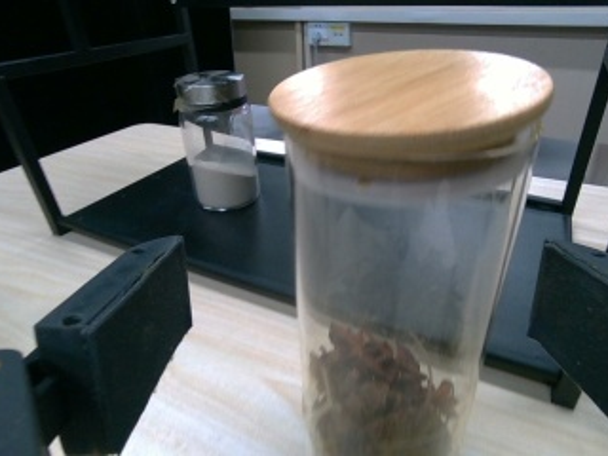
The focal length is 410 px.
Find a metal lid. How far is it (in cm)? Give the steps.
Location: (208, 90)
Edges: (178, 92), (244, 85)
Size in the image = √((244 - 178)² + (92 - 85)²) = 66 px
True size ≈ 5.0 cm
Depth = focal length · true size / size in the image = 410 · 5.0 / 66 = 31.1 cm
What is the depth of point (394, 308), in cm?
10.8
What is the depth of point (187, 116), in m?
0.324
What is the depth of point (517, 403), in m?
0.204
